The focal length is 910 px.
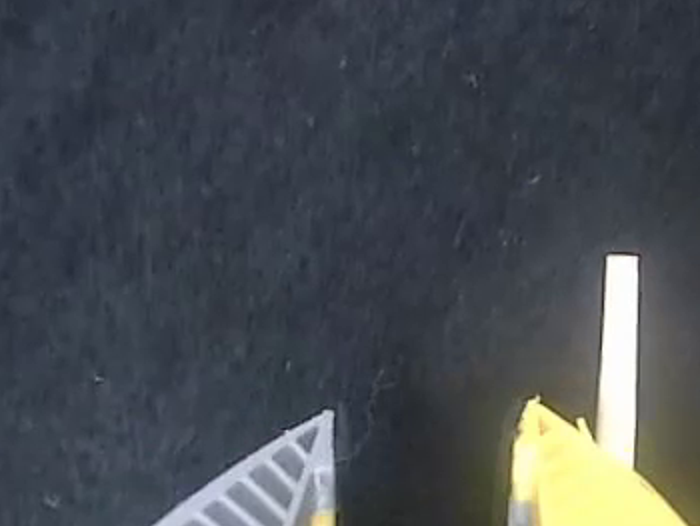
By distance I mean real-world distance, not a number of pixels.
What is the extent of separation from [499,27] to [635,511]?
0.071 metres

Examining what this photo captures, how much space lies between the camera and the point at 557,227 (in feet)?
0.437

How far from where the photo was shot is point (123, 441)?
133mm

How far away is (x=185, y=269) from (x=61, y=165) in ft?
0.072

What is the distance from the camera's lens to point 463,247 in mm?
133

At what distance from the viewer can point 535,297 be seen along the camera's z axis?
0.133 metres

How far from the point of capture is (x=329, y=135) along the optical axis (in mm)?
132

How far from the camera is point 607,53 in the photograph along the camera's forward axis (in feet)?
0.435

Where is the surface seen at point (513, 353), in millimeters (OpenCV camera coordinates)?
(24, 13, 133)

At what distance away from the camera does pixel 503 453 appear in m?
0.134

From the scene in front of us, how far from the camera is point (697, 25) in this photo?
133mm

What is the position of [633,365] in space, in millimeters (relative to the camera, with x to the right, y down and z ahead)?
(43, 15, 133)

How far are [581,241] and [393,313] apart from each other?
30mm

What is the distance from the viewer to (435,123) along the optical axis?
0.435 feet

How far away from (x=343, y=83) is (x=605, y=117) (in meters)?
0.039

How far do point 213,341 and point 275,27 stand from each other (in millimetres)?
45

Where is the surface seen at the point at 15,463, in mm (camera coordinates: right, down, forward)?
(-47, 28, 133)
